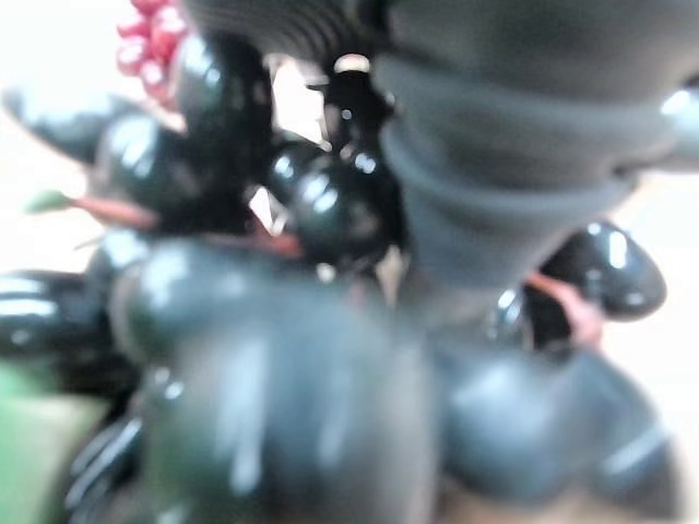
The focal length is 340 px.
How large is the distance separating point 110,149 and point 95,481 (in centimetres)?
7.2

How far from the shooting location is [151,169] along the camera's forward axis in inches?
2.72

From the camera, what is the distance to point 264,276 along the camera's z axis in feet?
0.209

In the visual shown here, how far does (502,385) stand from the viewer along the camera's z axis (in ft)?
0.186

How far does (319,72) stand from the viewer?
0.081m

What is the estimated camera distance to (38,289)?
0.227 ft

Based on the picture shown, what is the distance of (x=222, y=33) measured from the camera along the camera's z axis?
0.224 ft

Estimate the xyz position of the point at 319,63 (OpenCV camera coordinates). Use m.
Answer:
(-0.009, -0.049, 0.078)

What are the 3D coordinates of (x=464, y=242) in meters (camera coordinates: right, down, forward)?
(0.022, -0.008, 0.069)

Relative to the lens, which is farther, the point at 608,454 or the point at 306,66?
the point at 306,66

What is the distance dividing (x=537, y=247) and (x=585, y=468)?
3.9cm

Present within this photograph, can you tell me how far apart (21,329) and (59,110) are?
48mm

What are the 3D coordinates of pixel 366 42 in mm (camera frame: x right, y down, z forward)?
(2, -44, 63)

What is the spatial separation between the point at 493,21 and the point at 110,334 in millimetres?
86

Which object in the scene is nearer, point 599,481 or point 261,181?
point 599,481

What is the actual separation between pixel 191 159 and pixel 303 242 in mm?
29

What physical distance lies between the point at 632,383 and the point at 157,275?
8.9 cm

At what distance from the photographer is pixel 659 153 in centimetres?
6.2

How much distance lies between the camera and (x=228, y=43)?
0.070 m

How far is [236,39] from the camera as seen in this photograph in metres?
0.070
